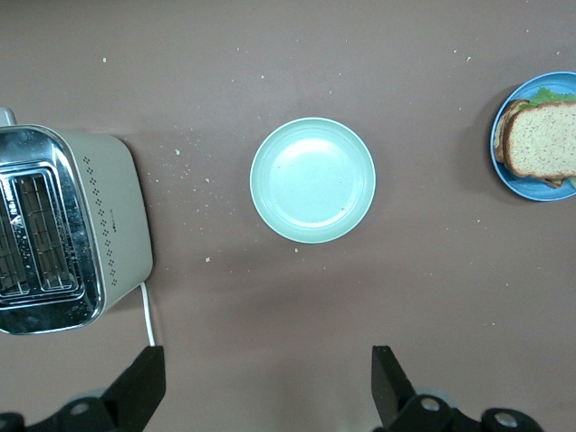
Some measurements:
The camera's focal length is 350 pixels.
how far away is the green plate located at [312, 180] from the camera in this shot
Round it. 57 centimetres
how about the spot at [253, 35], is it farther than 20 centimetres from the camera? Yes
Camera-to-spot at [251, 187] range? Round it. 56 centimetres
